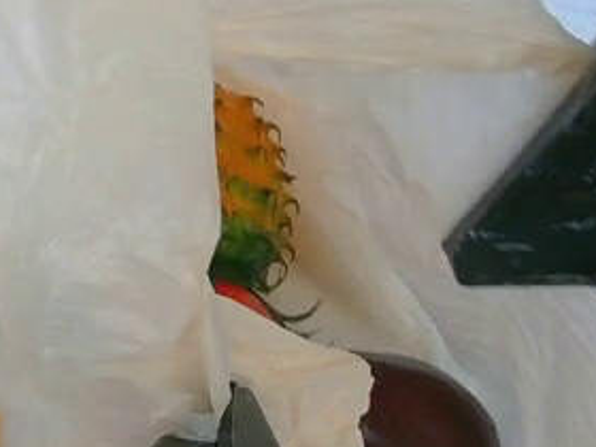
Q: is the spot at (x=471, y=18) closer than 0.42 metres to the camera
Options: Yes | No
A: Yes
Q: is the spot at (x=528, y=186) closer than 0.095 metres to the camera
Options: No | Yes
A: No
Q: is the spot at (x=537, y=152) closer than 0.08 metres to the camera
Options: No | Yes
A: No
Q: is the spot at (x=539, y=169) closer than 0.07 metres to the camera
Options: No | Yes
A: No
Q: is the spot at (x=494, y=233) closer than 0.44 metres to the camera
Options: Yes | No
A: Yes
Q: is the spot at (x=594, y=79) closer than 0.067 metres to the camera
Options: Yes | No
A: No
